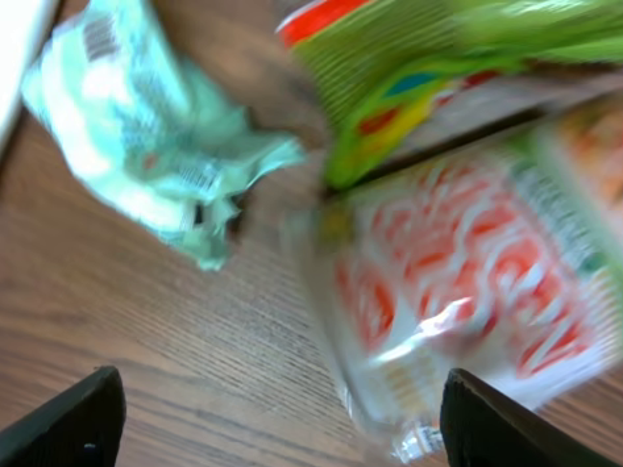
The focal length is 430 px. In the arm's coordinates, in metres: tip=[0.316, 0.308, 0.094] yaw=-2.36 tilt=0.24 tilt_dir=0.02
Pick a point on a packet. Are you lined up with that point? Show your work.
Packet: at (166, 153)
Going straight down, the gripper lands at: (322, 254)
Error right in the image ≈ -0.055 m
Error up in the image ≈ 0.046 m
Image right, in the arm's axes = (cos(yaw), sin(yaw)) = (cos(-2.36), sin(-2.36)) = (-0.710, -0.704)
Image up, in the arm's axes = (-sin(yaw), cos(yaw)) = (0.704, -0.710)
Move = error right × image right + error up × image up = -0.055 × (-0.710, -0.704) + 0.046 × (0.704, -0.710) = (0.071, 0.006) m
Target = tip + move = (0.316, 0.308) + (0.071, 0.006) = (0.387, 0.314) m
Distance to move = √(0.071² + 0.006²) = 0.071 m
Lined up (within 0.02 m)? 0.071 ≥ 0.02, so no
